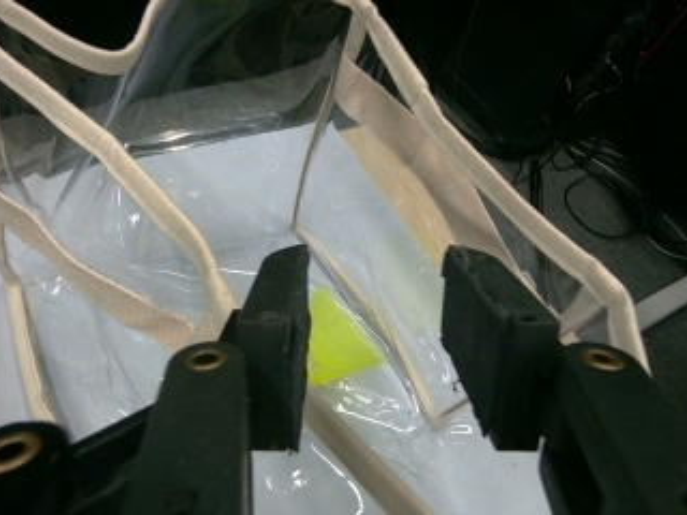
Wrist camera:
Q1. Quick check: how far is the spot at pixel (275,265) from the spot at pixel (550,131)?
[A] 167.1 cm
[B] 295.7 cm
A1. [A]

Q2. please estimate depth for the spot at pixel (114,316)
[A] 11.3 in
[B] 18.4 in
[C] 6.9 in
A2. [C]

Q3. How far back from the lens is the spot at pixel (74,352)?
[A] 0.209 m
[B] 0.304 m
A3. [B]

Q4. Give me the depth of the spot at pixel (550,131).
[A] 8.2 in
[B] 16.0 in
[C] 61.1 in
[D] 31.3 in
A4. [C]

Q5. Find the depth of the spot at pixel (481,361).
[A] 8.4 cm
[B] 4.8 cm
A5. [A]

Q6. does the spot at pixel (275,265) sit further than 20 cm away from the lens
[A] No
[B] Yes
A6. [A]

